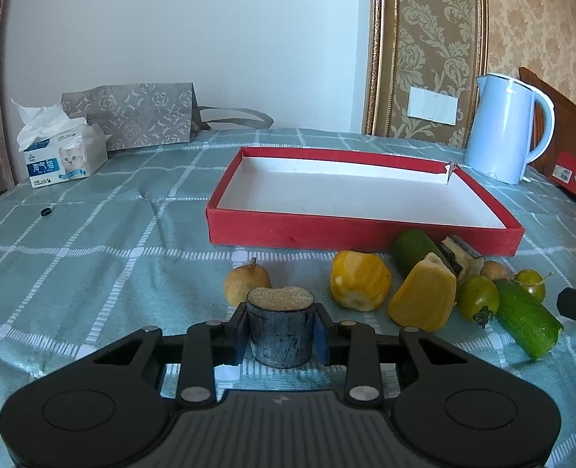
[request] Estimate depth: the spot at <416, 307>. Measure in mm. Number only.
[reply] 158
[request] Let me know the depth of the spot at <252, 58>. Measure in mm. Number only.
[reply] 683
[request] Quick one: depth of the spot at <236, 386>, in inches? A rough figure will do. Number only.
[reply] 5
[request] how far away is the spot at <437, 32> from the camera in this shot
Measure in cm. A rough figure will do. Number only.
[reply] 58
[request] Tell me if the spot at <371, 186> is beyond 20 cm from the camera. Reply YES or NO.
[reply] YES
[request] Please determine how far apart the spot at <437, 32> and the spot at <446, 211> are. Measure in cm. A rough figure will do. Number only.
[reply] 65
